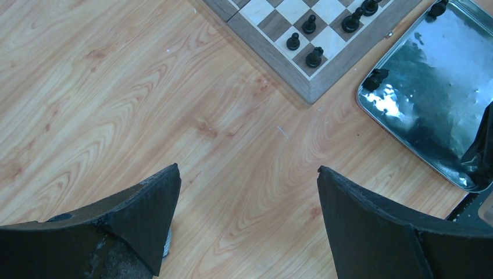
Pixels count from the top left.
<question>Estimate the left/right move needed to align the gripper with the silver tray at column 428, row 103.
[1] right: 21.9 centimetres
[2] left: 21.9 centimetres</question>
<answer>1</answer>
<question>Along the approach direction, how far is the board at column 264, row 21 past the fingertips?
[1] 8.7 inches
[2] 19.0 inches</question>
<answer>1</answer>
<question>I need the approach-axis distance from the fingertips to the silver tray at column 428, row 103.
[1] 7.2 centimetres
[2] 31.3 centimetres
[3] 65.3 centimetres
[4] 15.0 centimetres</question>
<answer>4</answer>
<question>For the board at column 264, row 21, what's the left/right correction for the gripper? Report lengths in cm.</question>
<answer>Right: 1.7 centimetres</answer>
